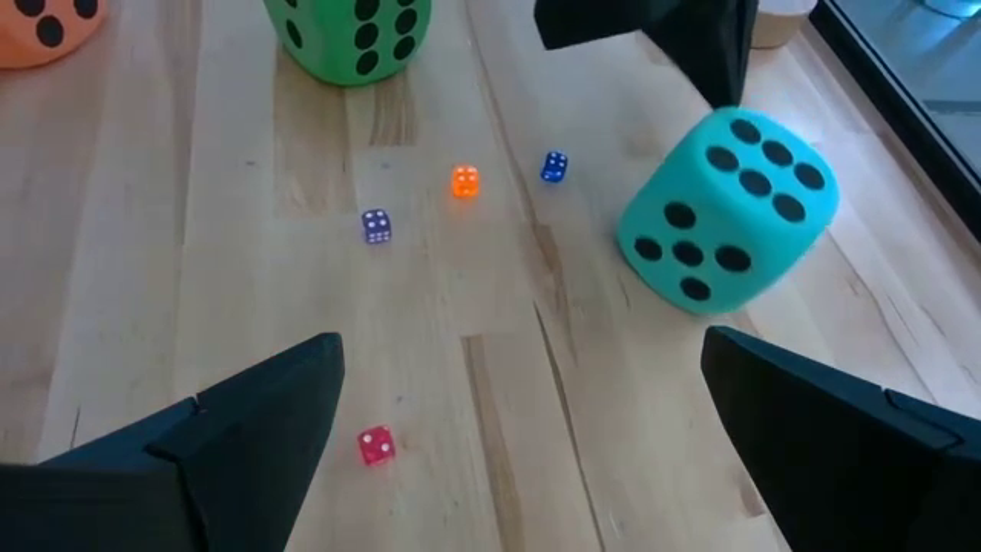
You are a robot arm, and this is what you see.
Quick sanity check: is the small red die at (x=376, y=443) closer than 70 millimetres to the end effector tips? Reply YES or NO. NO.
Is the teal die at (x=730, y=212) beyond where the jaws end up after a 300 millimetres advance along their pointing direction? Reply YES or NO. NO.
Where does the teal die at (x=730, y=212) sit, left or right, with respect to the gripper? Tell me briefly. My answer: right.
